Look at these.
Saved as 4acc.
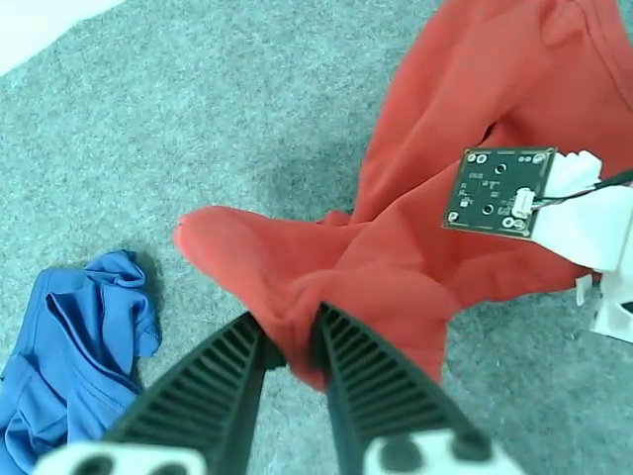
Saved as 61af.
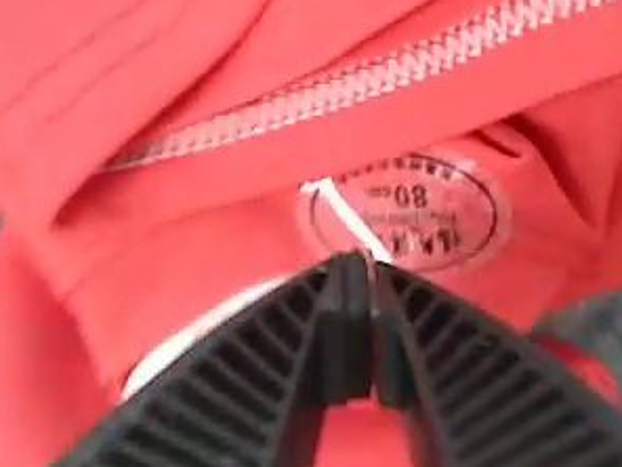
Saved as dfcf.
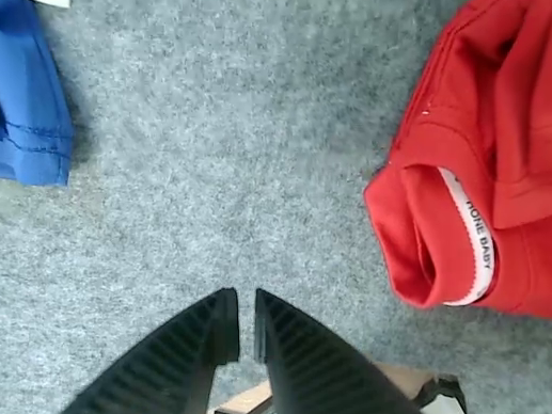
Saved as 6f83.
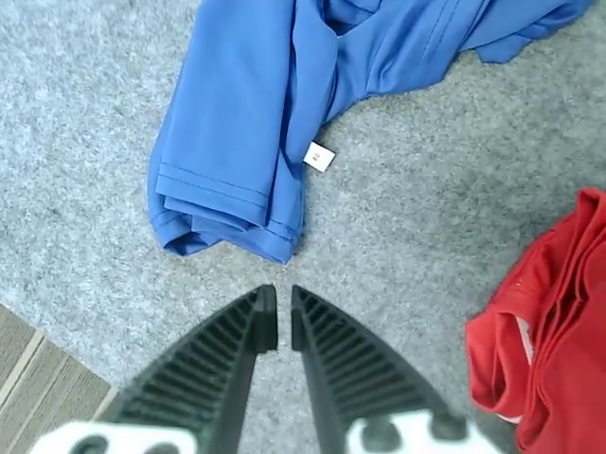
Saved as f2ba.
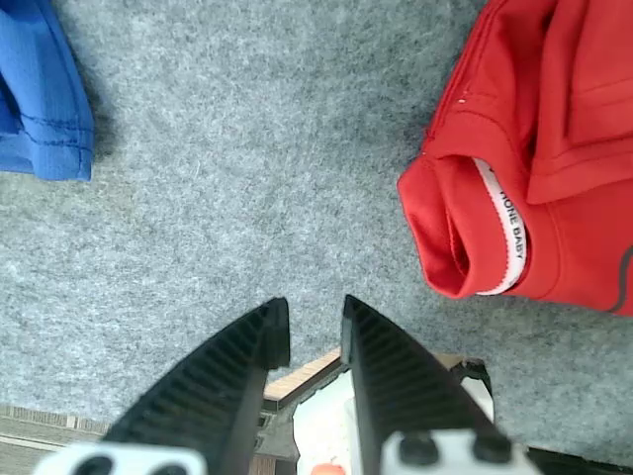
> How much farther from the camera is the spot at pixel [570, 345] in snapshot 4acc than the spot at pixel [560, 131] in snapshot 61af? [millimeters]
128 mm
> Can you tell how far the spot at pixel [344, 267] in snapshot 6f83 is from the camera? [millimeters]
about 227 mm
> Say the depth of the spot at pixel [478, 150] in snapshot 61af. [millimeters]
about 143 mm
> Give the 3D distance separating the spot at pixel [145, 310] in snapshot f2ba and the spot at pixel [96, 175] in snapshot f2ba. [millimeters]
about 55 mm
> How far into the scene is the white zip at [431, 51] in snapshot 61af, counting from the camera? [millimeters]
about 142 mm
